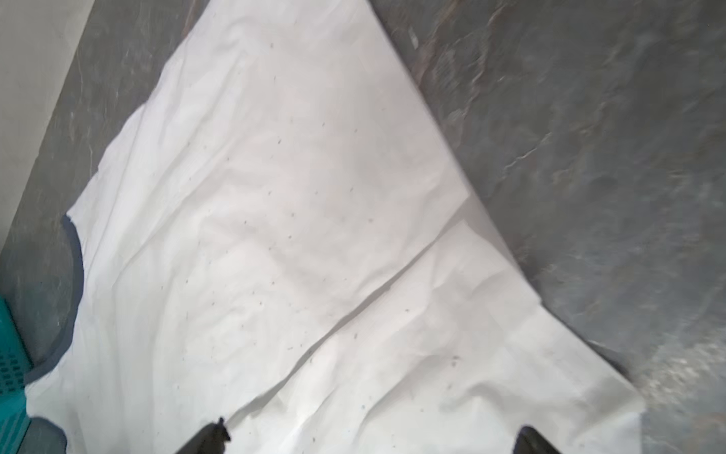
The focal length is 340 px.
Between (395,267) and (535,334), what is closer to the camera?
(535,334)

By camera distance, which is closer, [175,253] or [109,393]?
[175,253]

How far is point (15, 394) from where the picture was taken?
18.74 inches

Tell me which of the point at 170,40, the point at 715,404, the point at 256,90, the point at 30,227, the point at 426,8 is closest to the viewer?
the point at 715,404

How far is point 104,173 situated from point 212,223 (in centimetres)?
19.0

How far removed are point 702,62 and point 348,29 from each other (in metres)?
0.205

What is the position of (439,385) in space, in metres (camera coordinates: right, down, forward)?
(0.051, 0.100, 0.221)

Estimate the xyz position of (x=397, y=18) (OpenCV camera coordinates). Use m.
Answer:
(0.023, -0.131, 0.237)

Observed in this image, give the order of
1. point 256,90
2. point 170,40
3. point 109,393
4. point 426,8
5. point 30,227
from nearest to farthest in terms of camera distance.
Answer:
point 426,8
point 256,90
point 170,40
point 109,393
point 30,227

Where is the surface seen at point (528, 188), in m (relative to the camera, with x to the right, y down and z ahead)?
(0.097, -0.020, 0.198)

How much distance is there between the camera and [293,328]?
27.9cm

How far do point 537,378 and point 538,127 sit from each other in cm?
13.7

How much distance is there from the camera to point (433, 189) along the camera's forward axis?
0.225 metres

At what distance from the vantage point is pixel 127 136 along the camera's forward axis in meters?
0.387

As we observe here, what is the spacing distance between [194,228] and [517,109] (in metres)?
0.295

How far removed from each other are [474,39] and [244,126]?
0.639 feet

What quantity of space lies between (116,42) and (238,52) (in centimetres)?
19.5

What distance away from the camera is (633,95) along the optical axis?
0.176 metres

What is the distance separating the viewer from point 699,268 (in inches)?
6.37

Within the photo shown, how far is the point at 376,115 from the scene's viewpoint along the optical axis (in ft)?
0.800

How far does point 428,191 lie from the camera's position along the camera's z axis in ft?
0.743

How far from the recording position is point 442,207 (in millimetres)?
222

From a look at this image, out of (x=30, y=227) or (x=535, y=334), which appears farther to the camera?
(x=30, y=227)
